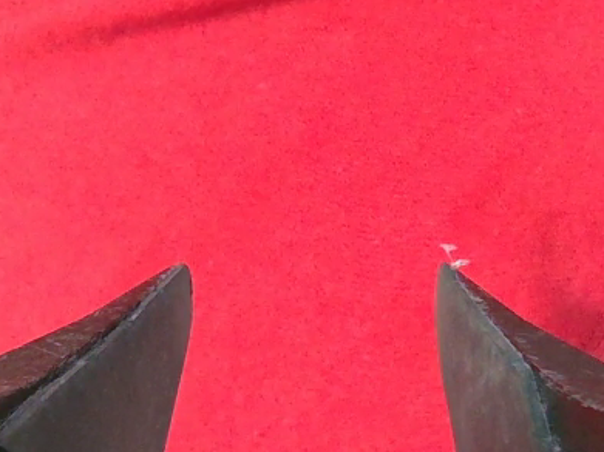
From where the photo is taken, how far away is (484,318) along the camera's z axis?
0.11 m

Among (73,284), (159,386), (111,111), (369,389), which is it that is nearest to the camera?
(159,386)

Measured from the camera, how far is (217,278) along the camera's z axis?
0.27 metres

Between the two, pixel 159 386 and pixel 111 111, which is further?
pixel 111 111

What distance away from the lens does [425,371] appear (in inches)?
9.60

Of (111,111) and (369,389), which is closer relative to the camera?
(369,389)

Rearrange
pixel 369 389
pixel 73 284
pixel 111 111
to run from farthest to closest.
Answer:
pixel 73 284 → pixel 111 111 → pixel 369 389

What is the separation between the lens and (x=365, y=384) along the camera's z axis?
25.3cm

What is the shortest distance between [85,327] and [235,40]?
172 millimetres

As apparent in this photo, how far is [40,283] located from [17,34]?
0.12m

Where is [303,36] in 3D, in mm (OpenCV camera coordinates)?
(1, -76, 241)

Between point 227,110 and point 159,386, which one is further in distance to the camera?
point 227,110

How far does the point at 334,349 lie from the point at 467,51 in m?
0.13

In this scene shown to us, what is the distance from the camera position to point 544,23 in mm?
213

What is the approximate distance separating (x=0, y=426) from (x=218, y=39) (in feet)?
0.69

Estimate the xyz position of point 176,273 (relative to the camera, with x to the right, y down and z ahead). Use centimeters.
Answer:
(-2.9, 1.1, 14.5)

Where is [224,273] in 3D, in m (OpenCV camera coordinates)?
(-0.033, 0.021, 0.268)

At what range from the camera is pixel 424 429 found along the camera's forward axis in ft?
0.81

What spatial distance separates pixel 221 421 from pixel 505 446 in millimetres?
208

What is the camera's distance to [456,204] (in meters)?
0.23

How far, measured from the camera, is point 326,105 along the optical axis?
0.24 metres

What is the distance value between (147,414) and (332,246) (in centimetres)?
14.1

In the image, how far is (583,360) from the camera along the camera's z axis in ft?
0.29
